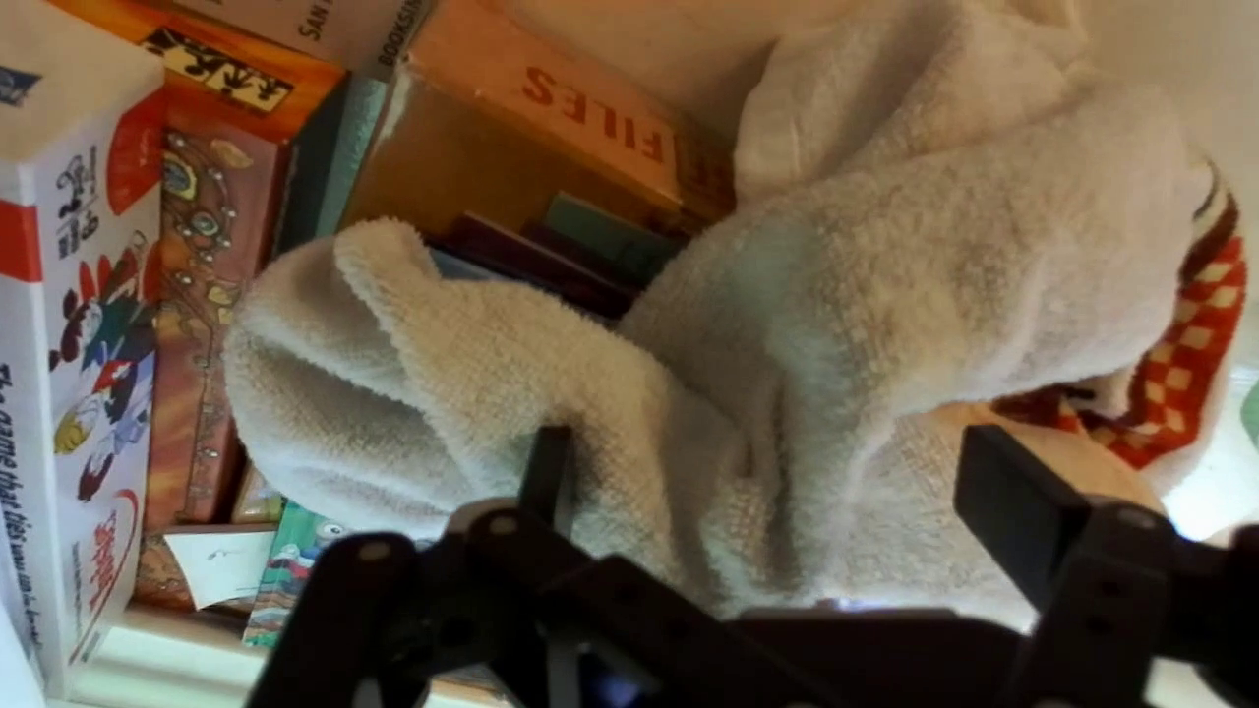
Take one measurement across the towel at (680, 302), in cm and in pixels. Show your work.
Real span ≈ 20.8 cm
Opposite edges: (252, 288), (1170, 318)
Apparent span = √((1170 - 252)² + (318 - 288)²) = 918 px
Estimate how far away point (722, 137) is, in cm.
22.1
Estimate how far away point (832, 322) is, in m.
0.134
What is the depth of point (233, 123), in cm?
18.3
